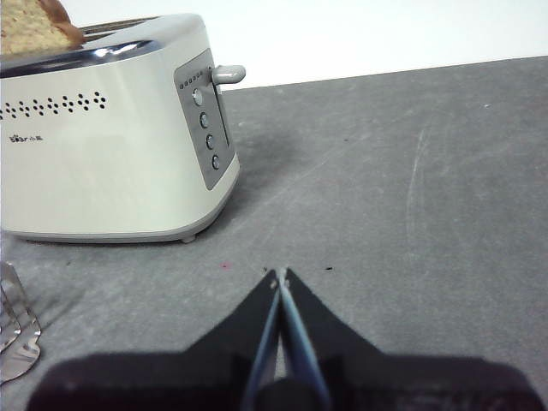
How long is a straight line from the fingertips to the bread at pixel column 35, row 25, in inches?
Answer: approximately 12 in
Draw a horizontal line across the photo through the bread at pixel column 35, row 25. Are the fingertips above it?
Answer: no
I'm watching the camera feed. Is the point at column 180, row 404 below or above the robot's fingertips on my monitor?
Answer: below
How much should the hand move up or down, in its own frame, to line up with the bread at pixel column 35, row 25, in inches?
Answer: up 4 in
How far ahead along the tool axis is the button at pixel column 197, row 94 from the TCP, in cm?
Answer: approximately 24 cm
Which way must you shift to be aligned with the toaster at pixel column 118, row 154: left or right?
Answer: left
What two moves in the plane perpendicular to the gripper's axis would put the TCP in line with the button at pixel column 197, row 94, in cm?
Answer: left 7 cm; up 4 cm
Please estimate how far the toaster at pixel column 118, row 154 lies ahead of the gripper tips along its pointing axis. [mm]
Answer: approximately 200 mm
